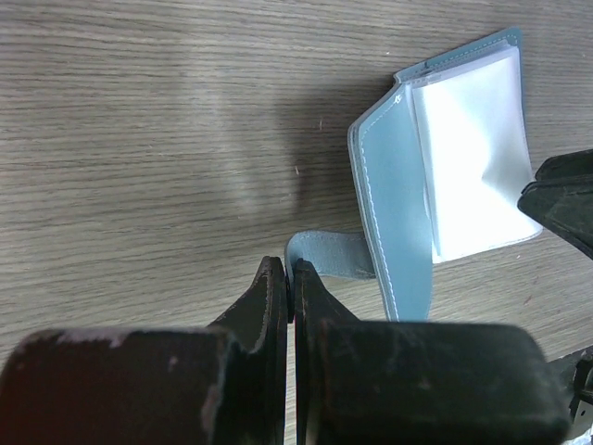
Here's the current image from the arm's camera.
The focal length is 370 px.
Query: What distance separates the surface at (428, 247) from the camera in mm? Reply in plain English.
Result: 175mm, roughly.
Query: What distance separates the surface at (168, 57) from the camera in mm? Reply in plain English.
Result: 130mm, roughly.
Query: What distance separates the surface at (61, 139) from the camera in mm? Reply in plain English.
Result: 124mm, roughly.
